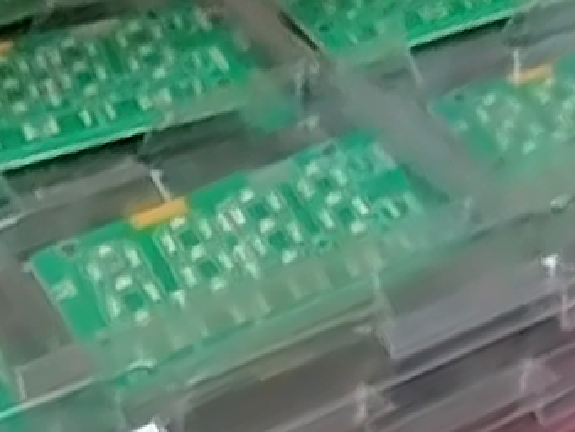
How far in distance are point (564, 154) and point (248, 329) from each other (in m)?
0.11

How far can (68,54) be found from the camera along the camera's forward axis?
13.66 inches

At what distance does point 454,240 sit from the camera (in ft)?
1.02

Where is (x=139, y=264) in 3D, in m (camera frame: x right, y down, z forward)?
(-0.034, 0.011, 0.299)

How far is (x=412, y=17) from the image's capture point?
37.5cm

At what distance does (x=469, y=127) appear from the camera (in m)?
0.35

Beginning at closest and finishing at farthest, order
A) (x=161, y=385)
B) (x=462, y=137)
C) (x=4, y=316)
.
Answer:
(x=161, y=385) → (x=4, y=316) → (x=462, y=137)

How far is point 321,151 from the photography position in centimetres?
32.8

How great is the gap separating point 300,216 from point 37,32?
9.8cm

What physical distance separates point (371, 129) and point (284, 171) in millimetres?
29

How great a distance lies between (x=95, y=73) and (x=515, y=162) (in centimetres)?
11.3

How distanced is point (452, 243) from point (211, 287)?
0.195 ft

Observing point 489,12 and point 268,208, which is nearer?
point 268,208

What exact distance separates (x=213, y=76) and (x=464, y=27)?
0.253 feet

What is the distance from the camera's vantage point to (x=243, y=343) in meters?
0.28

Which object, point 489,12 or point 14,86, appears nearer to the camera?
point 14,86

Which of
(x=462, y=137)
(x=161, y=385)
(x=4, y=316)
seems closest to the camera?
(x=161, y=385)

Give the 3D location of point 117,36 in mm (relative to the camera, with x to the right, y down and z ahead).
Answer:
(-47, -49, 353)

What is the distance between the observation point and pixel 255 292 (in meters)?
0.29

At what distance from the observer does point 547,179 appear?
331 millimetres

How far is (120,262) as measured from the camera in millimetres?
299

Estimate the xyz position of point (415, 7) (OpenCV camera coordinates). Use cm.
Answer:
(3.7, -6.1, 37.9)
